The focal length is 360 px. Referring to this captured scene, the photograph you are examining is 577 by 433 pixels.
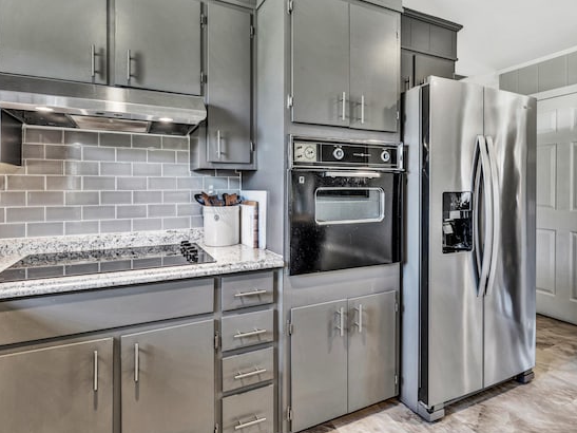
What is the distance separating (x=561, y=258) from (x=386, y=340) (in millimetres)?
2549

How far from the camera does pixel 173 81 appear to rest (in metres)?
1.93

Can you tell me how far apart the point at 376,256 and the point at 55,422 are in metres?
1.63

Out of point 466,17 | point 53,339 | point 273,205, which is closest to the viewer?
point 53,339

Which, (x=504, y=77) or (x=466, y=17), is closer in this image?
(x=466, y=17)

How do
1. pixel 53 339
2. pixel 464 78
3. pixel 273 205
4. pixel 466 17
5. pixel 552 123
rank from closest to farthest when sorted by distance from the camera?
1. pixel 53 339
2. pixel 273 205
3. pixel 466 17
4. pixel 552 123
5. pixel 464 78

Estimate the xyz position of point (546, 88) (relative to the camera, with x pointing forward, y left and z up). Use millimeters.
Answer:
(3514, -2607, 1290)

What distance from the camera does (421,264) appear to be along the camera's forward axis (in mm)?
2010

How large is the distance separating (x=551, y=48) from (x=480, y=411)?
3.31 m

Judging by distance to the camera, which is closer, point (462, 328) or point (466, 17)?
point (462, 328)

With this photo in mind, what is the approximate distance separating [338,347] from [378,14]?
189 cm

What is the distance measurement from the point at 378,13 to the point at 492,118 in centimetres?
92

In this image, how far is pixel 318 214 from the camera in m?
1.87

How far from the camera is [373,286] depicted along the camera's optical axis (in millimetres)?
2042

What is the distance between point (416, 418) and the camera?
2030 millimetres

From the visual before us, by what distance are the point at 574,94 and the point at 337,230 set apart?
3068mm

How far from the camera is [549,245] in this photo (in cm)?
356

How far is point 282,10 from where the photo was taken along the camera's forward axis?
5.97 ft

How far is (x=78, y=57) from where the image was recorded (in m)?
1.75

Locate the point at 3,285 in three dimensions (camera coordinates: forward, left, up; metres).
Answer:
(1.33, 1.03, -0.25)

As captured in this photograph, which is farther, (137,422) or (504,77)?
(504,77)

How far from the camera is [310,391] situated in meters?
1.89

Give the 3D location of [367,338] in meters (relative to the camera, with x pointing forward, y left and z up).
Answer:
(2.02, -0.45, -0.70)
